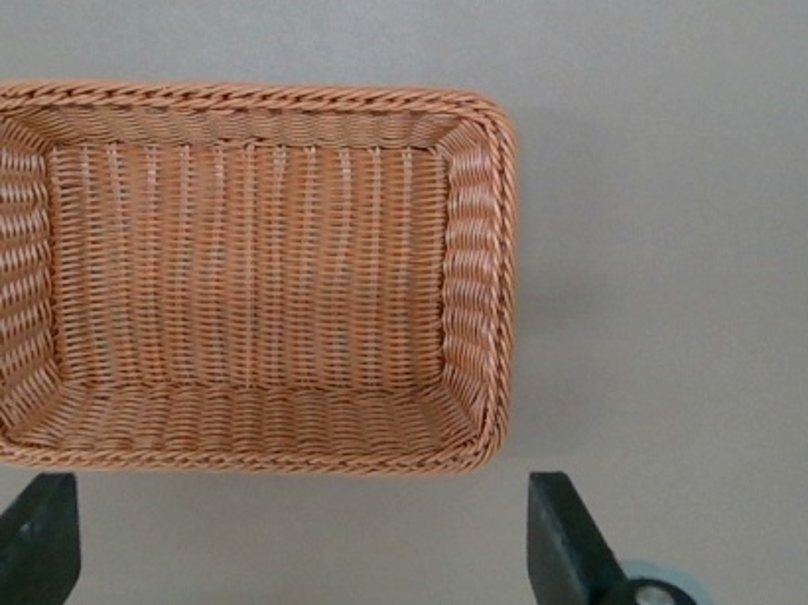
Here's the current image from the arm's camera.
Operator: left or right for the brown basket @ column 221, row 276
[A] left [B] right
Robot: A
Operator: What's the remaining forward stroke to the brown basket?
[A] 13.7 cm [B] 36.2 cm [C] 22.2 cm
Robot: B
